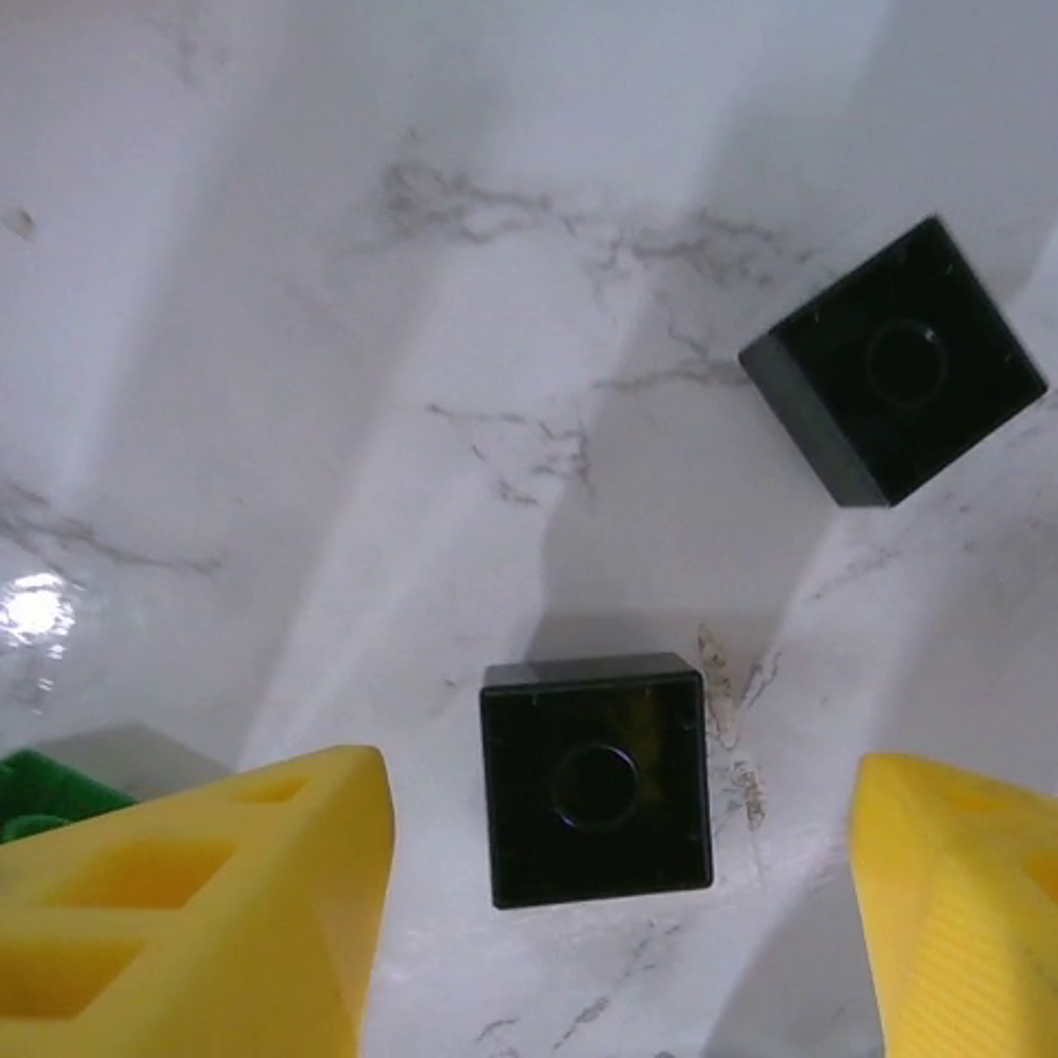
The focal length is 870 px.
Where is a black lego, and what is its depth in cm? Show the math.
Location: (594, 779)
Edge pixels: (485, 787), (703, 773)
Size in pixels = √((703 − 485)² + (787 − 773)²) = 218 px
Actual size ≈ 3.1 cm
Distance = focal length × actual size / size in pixels = 870 × 3.1 / 218 = 12.4 cm
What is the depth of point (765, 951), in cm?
14.9
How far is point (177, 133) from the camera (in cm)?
13.6
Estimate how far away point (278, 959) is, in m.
0.068
